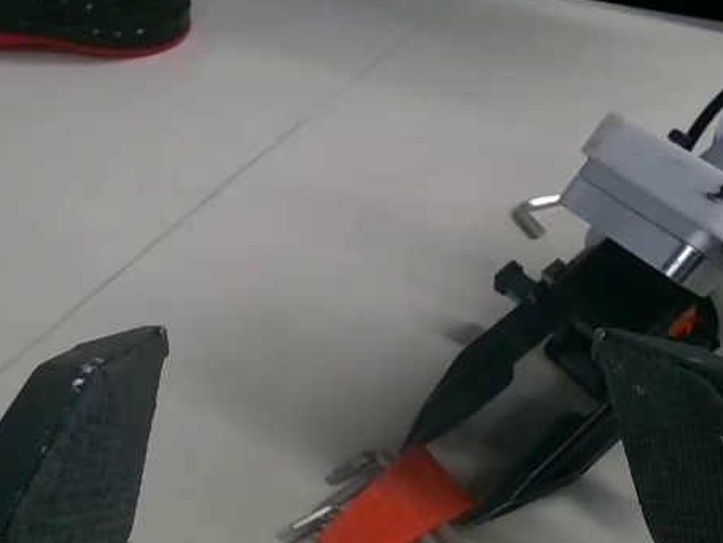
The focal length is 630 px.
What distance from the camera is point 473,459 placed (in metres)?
0.223

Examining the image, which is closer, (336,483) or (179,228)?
(336,483)

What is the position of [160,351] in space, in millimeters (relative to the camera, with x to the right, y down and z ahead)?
(-32, 13, 98)

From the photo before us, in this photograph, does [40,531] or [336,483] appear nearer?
[40,531]

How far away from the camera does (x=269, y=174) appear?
36.4 centimetres

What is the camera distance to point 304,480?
212mm

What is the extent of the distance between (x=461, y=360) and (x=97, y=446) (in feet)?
0.547

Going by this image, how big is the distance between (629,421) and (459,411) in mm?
126

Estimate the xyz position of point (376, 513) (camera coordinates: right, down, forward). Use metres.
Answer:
(0.005, 0.080, 0.204)

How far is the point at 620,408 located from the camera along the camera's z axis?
0.316 feet

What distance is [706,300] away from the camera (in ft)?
0.658

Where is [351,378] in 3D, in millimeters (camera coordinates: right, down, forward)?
(-4, 42, 246)

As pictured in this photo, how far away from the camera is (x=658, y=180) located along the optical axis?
171mm

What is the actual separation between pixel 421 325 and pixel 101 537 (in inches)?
8.16

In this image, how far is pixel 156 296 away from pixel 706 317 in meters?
0.215

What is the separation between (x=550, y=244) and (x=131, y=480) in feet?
0.898

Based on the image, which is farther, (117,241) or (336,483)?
(117,241)

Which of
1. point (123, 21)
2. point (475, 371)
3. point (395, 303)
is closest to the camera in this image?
point (475, 371)

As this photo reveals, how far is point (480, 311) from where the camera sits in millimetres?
280

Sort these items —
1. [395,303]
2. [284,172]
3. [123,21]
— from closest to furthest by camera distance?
1. [395,303]
2. [284,172]
3. [123,21]

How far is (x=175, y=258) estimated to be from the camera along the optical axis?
0.301m

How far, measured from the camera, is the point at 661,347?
0.089 meters

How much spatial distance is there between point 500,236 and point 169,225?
17.0cm
